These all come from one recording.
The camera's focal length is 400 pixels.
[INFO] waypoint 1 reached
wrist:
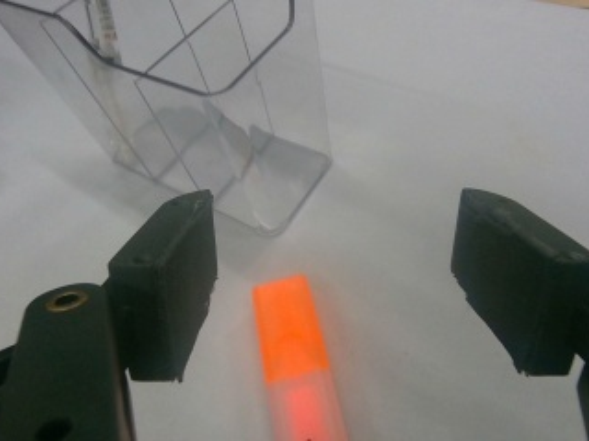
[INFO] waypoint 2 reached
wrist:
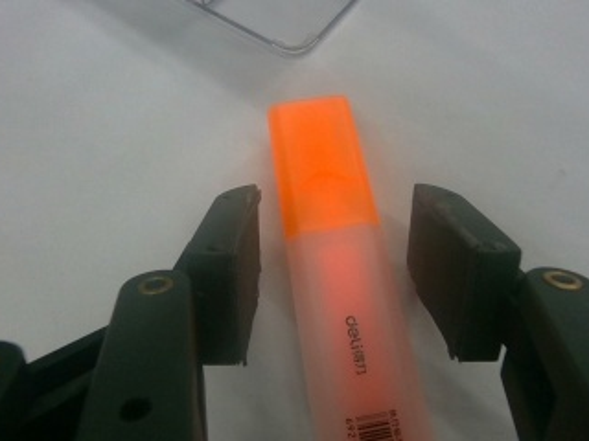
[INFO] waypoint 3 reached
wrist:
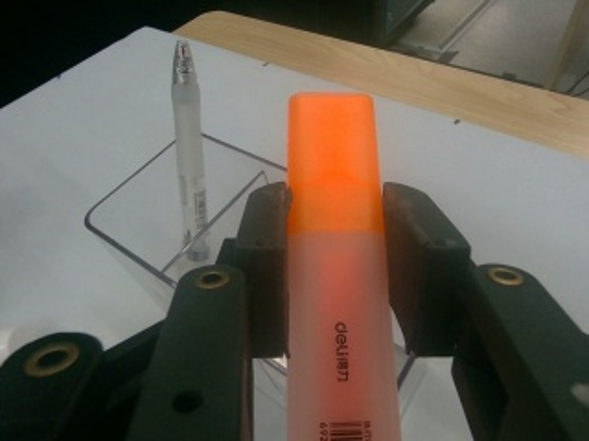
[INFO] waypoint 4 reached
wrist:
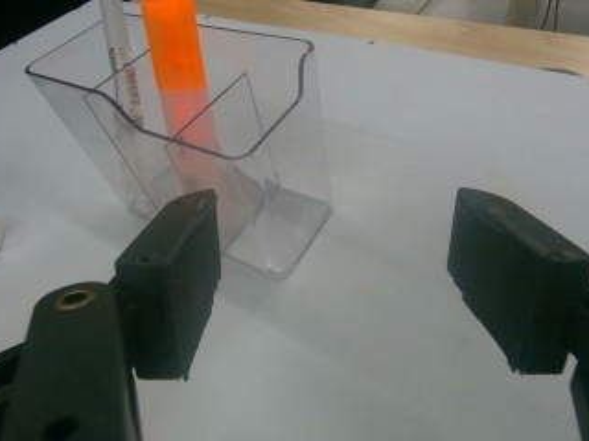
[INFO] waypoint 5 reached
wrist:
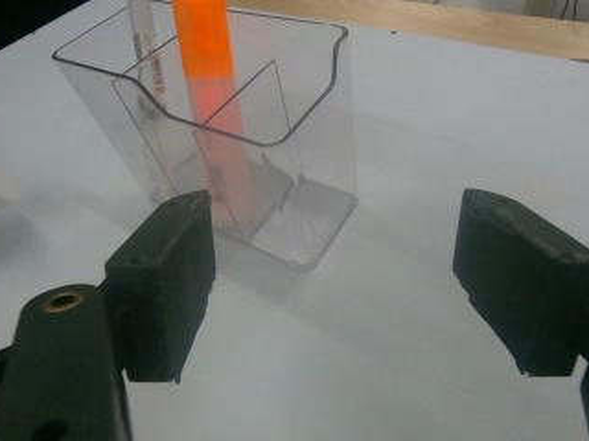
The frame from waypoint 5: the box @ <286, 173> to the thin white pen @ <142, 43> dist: 12 cm.
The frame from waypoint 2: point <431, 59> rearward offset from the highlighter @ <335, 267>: 4 cm.
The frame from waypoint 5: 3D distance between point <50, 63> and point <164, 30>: 29 cm.
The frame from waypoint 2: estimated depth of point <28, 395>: 6 cm.
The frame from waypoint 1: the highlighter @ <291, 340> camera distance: 15 cm.
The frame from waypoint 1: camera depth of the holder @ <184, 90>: 13 cm.
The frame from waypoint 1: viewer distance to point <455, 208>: 19 cm.
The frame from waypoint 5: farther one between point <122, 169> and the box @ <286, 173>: Point <122, 169>.
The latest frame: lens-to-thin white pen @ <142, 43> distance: 21 cm.
